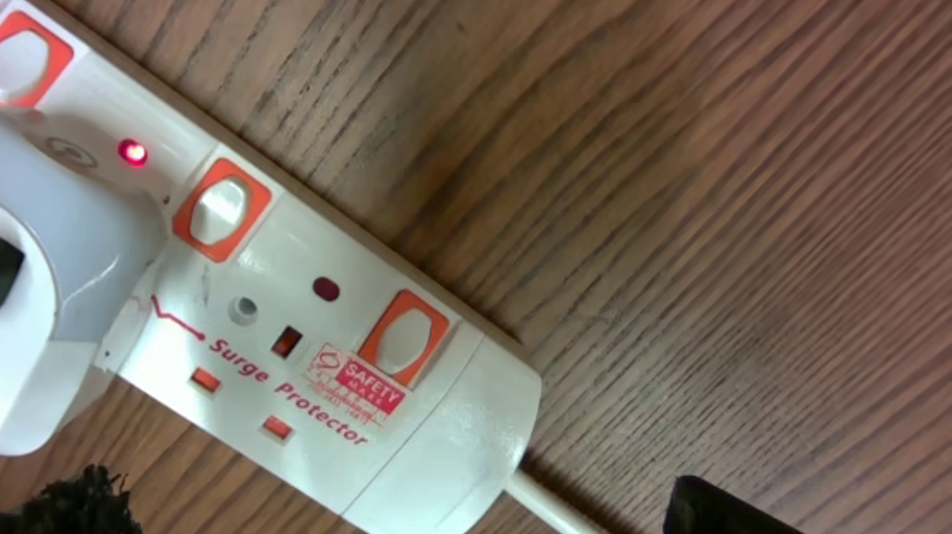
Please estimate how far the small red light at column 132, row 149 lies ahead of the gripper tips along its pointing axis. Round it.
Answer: 6 cm
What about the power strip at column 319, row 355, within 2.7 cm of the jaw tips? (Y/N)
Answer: N
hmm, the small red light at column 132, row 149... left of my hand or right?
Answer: left
